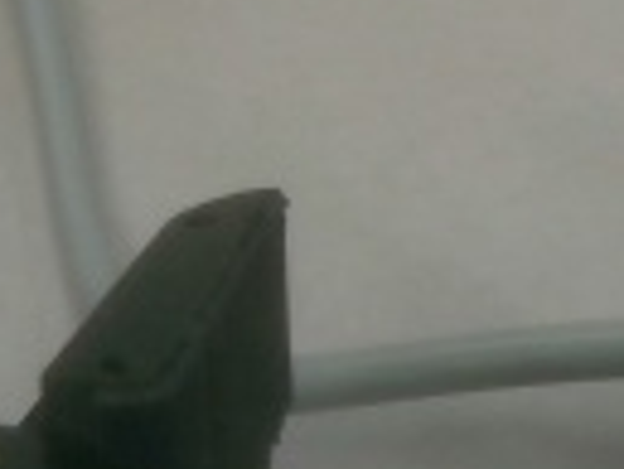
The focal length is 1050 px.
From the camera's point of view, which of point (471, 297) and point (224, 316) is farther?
point (471, 297)

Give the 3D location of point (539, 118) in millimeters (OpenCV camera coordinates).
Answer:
(38, -19, 170)

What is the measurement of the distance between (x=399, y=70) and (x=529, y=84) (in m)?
0.023

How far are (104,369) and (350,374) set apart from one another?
3.06 inches

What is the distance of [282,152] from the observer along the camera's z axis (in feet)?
0.572

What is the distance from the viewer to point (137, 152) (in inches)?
7.06

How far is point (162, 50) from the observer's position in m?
0.192

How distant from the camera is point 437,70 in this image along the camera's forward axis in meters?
0.179

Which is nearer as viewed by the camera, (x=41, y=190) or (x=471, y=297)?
(x=471, y=297)

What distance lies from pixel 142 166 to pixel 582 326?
0.252 feet

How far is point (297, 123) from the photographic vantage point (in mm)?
177

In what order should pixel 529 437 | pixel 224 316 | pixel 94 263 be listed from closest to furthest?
1. pixel 224 316
2. pixel 529 437
3. pixel 94 263

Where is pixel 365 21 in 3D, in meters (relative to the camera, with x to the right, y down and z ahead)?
(0.010, -0.038, 0.188)

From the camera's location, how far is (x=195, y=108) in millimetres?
183

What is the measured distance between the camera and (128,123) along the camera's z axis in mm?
183

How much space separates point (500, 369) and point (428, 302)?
0.017 metres

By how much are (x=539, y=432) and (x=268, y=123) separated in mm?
70

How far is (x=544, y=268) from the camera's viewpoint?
0.505 ft

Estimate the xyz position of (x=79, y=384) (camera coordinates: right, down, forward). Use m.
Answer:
(-0.015, 0.010, 0.071)

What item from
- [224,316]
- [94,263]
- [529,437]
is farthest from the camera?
[94,263]

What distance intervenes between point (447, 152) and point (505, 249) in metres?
0.021

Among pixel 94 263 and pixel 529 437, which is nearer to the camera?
pixel 529 437

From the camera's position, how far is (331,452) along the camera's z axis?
0.145 m
